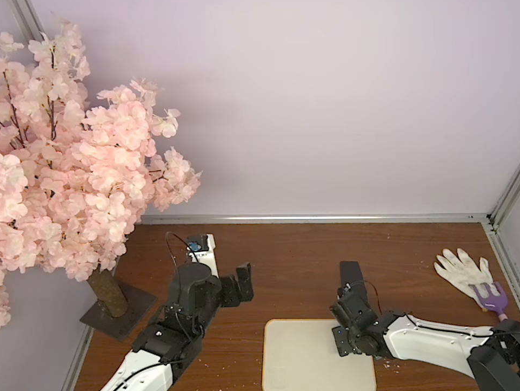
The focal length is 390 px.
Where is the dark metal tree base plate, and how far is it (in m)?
(97, 318), 1.024 m
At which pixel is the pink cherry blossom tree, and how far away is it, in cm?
(90, 164), 65.2 cm
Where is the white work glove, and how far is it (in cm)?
(457, 270), 110.3 cm
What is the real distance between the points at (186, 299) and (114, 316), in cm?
53.7
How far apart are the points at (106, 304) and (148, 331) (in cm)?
45.6
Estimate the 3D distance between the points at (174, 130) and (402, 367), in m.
0.712
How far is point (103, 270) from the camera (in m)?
0.835
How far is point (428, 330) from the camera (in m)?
0.603
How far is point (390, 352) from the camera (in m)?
0.671
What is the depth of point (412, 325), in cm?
64.0
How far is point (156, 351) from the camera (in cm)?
55.4
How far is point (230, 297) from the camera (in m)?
0.720
